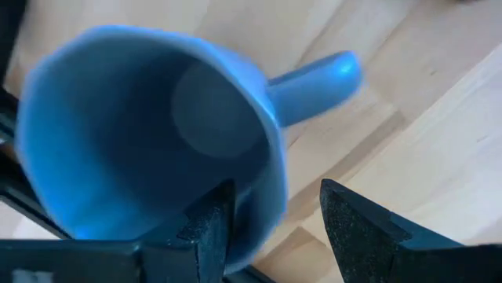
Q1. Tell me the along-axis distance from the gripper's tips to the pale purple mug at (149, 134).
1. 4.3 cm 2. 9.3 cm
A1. 1. 4.3 cm

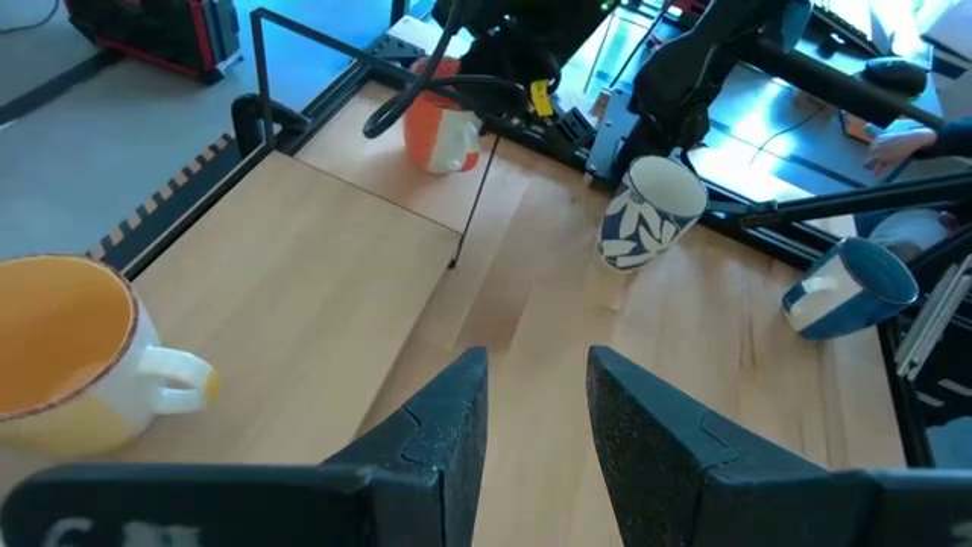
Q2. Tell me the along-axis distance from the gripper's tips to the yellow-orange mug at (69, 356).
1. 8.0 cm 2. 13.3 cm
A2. 2. 13.3 cm

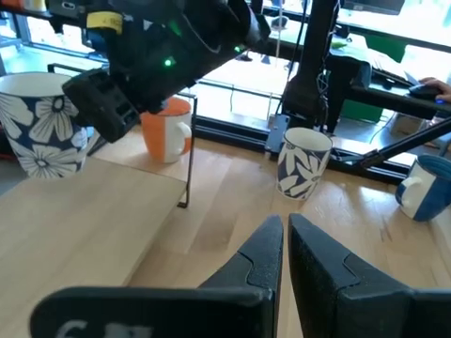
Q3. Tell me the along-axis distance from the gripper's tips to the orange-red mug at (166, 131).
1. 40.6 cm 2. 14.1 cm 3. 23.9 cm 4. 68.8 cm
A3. 1. 40.6 cm

